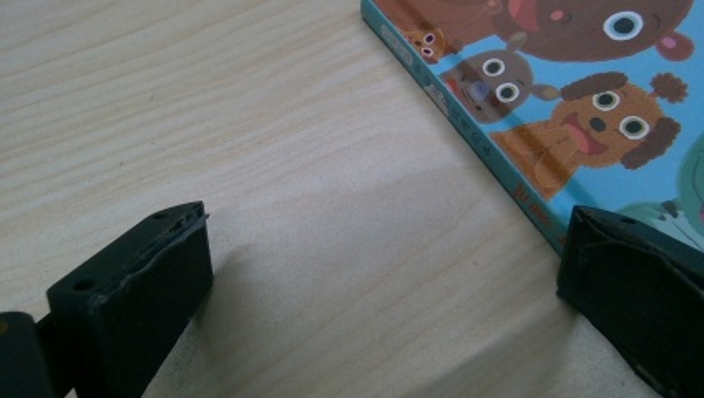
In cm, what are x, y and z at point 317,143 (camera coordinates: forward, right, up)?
(11.8, -1.1, 1.8)

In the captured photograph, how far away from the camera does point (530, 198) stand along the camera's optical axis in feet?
0.310

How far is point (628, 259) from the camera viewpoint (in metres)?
0.064

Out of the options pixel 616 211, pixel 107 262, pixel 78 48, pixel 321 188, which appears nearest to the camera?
pixel 107 262

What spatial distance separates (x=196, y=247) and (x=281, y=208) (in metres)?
0.031

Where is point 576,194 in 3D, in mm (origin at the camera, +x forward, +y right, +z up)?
(87, 54, 1)

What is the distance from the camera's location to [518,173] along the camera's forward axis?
0.299 feet

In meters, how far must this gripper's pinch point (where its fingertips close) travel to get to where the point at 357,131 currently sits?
0.031

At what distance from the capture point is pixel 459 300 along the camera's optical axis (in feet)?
0.311

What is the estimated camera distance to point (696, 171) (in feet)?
0.283

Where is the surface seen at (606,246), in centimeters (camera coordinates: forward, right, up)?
(6.9, 4.9, -0.9)

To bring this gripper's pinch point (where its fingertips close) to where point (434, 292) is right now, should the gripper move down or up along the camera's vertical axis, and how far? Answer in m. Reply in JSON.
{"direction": "down", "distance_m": 0.017}

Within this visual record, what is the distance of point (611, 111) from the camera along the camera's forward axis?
0.094 m

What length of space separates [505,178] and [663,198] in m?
0.036

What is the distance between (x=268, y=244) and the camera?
0.103 meters

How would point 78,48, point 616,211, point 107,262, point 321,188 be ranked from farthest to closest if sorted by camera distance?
point 78,48 > point 321,188 > point 616,211 > point 107,262

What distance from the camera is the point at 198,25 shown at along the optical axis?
0.144 meters

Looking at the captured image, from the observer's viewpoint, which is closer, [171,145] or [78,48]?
[171,145]

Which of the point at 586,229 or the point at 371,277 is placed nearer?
the point at 586,229

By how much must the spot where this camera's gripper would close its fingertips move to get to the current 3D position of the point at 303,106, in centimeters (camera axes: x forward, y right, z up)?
(1.1, -2.7, 3.9)

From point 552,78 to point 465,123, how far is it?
2.6cm

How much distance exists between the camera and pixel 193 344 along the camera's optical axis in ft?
0.300

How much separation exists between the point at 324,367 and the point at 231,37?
124mm

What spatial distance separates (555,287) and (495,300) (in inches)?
0.66

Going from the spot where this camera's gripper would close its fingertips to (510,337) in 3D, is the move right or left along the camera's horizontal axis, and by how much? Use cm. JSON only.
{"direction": "right", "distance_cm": 3.1}

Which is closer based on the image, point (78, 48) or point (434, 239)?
point (434, 239)
